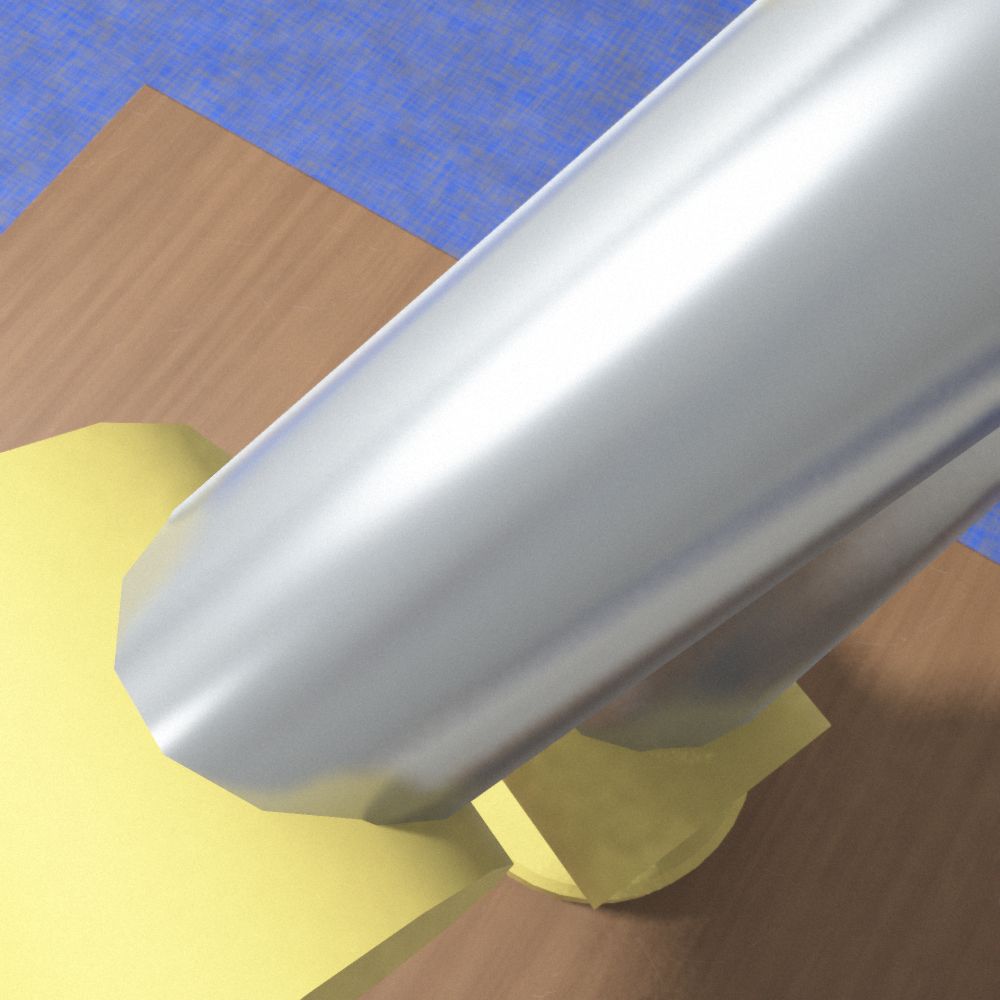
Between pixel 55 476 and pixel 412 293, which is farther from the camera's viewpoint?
pixel 412 293

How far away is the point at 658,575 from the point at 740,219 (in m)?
0.050

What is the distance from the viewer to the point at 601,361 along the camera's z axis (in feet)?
0.517

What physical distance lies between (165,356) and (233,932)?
1.412ft

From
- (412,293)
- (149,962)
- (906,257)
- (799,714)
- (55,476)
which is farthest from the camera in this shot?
(412,293)

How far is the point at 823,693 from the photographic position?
501 mm

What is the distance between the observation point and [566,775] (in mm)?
347

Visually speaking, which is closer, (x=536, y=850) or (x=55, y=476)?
(x=55, y=476)

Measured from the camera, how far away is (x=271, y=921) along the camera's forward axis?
0.171 meters

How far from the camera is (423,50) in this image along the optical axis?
1.405 m

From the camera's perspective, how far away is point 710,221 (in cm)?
15.4

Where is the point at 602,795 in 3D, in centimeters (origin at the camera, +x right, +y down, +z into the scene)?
(2.9, 8.5, 34.0)

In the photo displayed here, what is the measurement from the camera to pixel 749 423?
0.510 feet

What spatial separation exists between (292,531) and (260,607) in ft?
0.041

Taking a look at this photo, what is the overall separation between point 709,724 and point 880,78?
0.207 metres

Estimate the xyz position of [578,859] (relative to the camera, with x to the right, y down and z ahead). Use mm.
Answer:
(23, 107, 354)

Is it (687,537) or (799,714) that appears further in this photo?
(799,714)

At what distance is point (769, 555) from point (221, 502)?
0.085 metres

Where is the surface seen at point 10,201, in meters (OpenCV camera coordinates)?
(-0.549, -0.335, 1.328)

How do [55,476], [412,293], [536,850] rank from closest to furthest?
[55,476] → [536,850] → [412,293]

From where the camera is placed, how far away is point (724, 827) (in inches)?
17.67

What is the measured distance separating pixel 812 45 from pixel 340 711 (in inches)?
4.42

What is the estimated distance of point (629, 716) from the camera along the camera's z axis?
32.4cm
